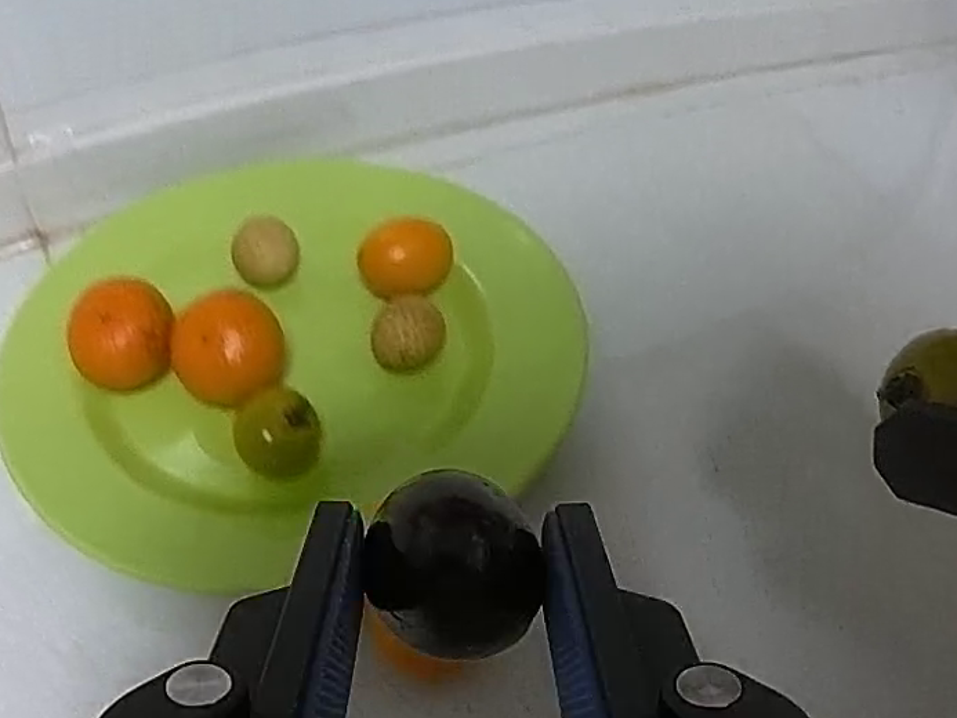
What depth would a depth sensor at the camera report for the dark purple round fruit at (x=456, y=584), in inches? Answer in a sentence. The camera is separated from the dark purple round fruit at (x=456, y=584) by 4.1 inches.
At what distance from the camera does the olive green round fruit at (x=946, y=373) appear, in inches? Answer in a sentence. In camera coordinates, the olive green round fruit at (x=946, y=373) has a depth of 5.5 inches.
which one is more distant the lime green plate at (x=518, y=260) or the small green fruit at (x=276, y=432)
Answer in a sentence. Comparing the lime green plate at (x=518, y=260) with the small green fruit at (x=276, y=432), the object at greater depth is the lime green plate.
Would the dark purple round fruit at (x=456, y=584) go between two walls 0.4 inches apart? no
